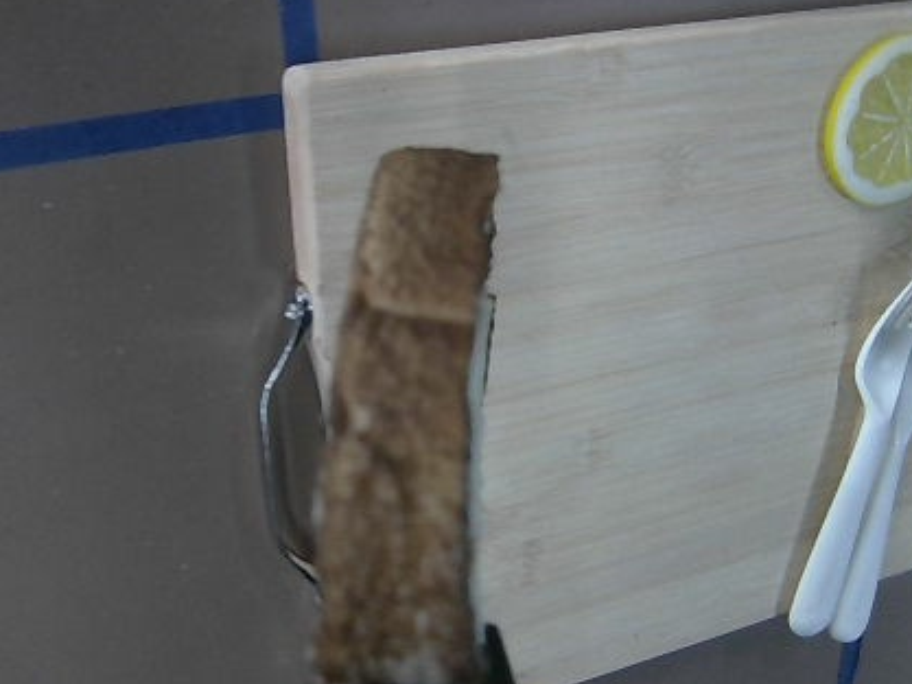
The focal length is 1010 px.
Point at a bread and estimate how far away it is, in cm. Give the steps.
Location: (394, 652)
Opposite edges: (320, 494), (469, 498)
Size in pixels = sqrt((469 - 320)**2 + (498 - 494)**2) = 149 px
True size ~ 1.6 cm
Depth = focal length * true size / size in pixels = 1010 * 1.6 / 149 = 10.8 cm
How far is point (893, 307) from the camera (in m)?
0.358
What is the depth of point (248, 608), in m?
0.337
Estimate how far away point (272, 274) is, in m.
0.298
